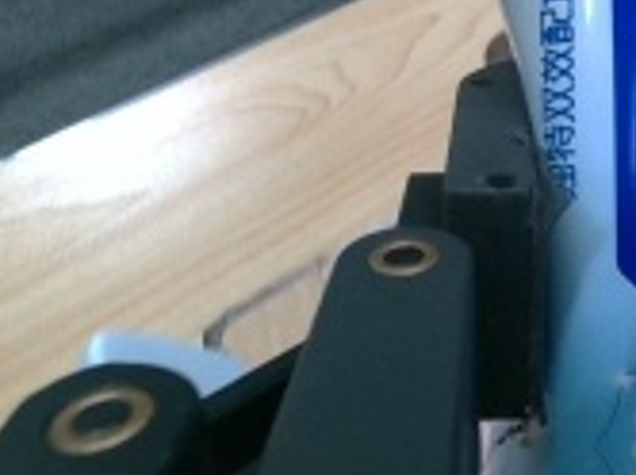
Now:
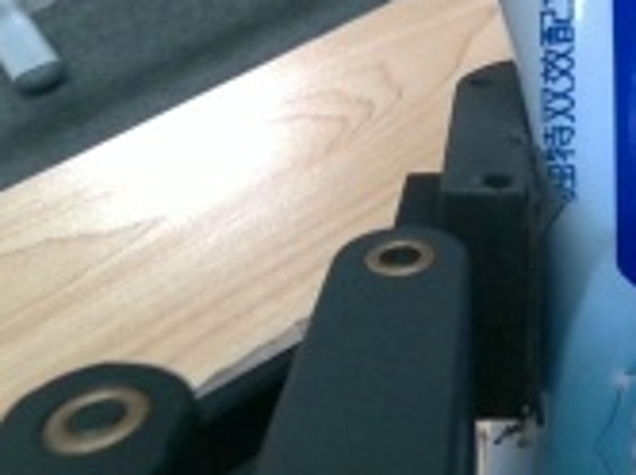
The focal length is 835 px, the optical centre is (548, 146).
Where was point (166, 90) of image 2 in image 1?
[90, 69]
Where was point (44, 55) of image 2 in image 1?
out of view
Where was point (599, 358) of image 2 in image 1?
moved
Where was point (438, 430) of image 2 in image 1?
on the gripper
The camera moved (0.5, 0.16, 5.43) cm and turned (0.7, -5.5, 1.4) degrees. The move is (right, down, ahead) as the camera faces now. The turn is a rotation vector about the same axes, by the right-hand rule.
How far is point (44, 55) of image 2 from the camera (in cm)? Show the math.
Match in image 1: out of view, so can't triangulate
Estimated depth: about 115.6 cm
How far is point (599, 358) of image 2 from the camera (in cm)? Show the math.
Match in image 1: it moved, so can't triangulate
Estimated depth: about 8.8 cm
